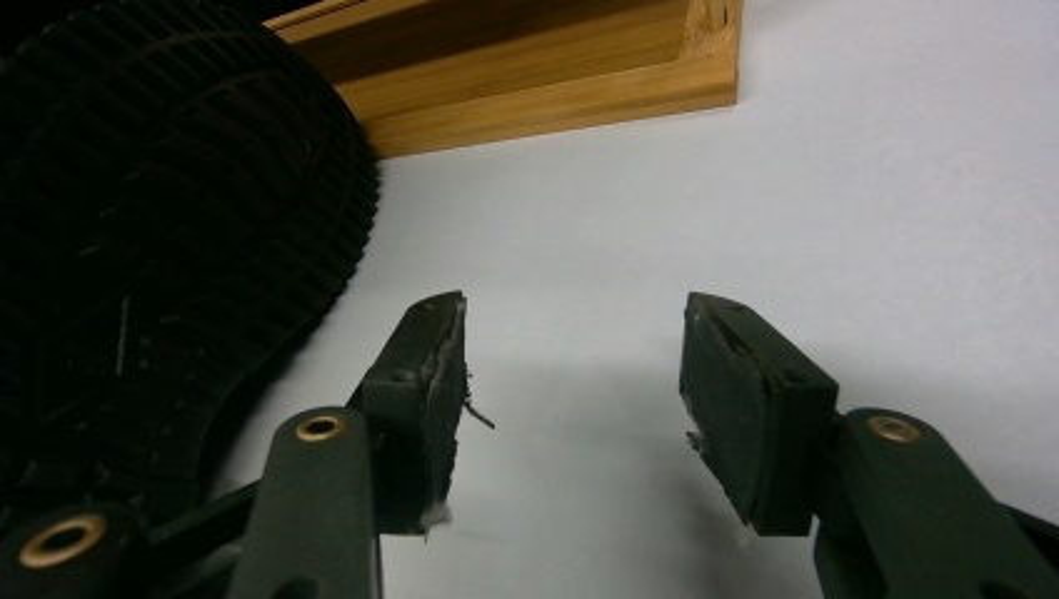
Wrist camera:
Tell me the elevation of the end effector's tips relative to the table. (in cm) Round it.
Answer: 3 cm
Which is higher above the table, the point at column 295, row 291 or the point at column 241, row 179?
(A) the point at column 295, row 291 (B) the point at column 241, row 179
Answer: B
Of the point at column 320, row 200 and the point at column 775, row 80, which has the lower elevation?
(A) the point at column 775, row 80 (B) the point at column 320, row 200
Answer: A
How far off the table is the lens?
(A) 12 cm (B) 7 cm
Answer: A
